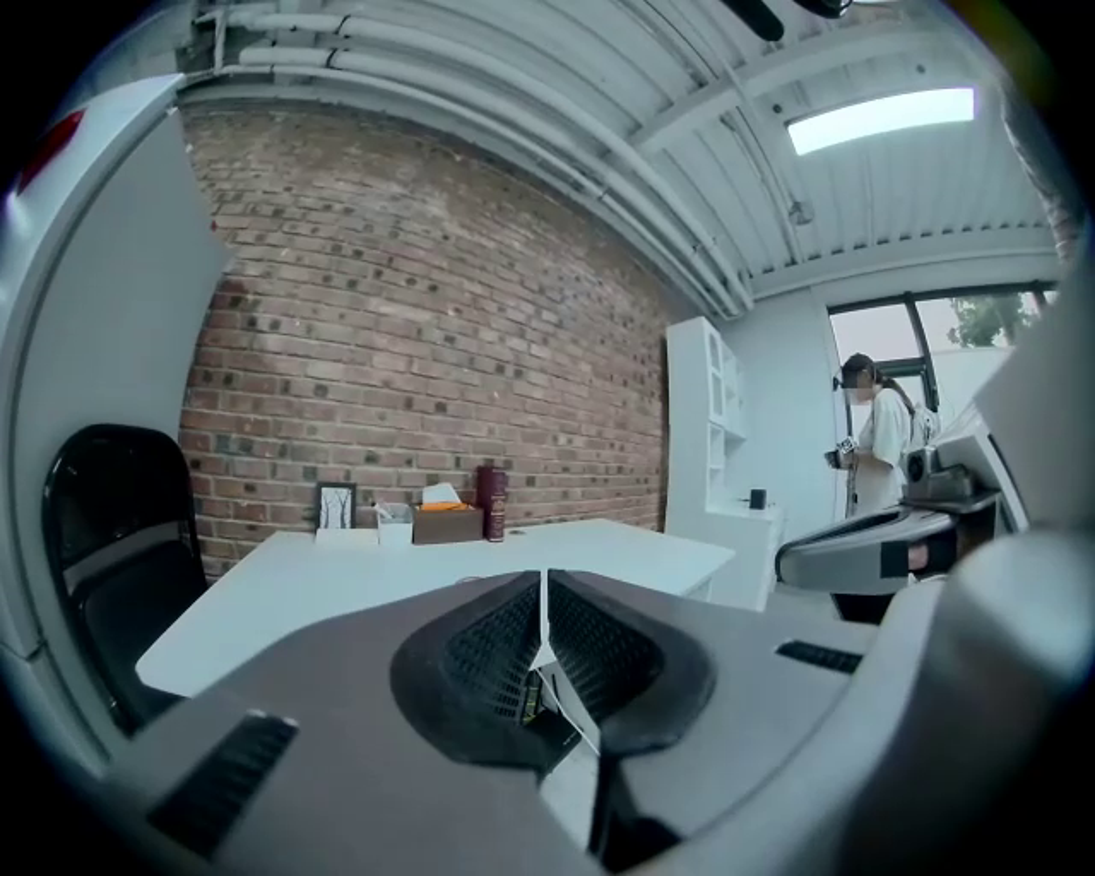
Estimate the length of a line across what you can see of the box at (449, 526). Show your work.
Actual span ~ 19.9 cm
Opposite edges: (414, 526), (483, 526)
Apparent span = 483 - 414 = 69 px
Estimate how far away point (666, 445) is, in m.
1.625
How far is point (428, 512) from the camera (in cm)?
67.5
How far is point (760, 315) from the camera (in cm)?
200.2
